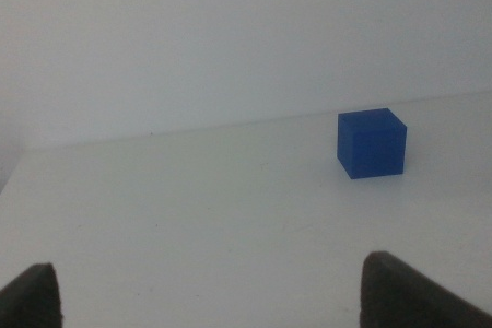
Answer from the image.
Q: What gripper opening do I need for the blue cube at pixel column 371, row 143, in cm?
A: That'd be about 6.6cm.
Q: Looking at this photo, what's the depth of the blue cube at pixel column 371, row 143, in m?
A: 0.476m or so.
